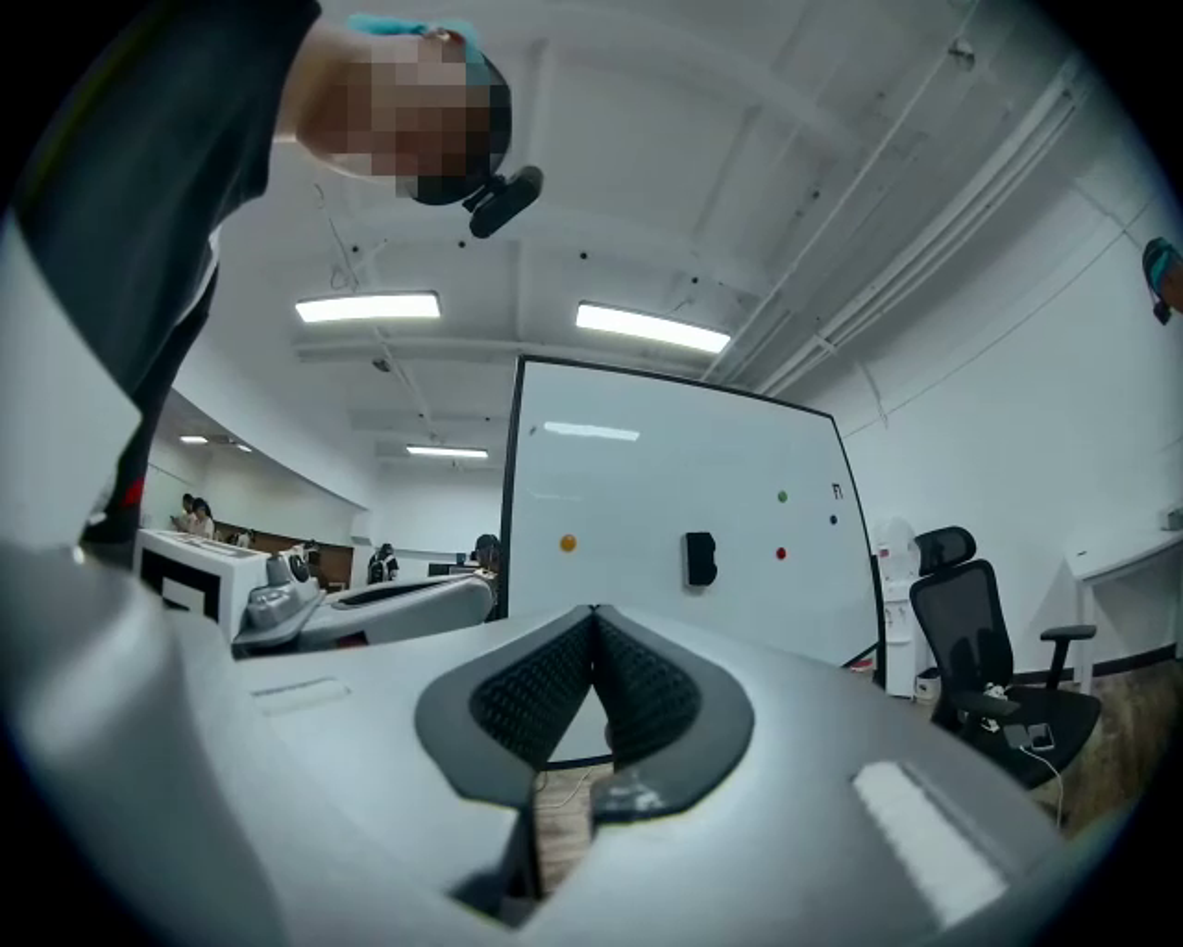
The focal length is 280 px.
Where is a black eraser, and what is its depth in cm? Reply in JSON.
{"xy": [699, 557], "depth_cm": 56.0}
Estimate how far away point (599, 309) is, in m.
1.890
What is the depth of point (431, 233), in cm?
185.2
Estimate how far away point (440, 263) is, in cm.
219.0
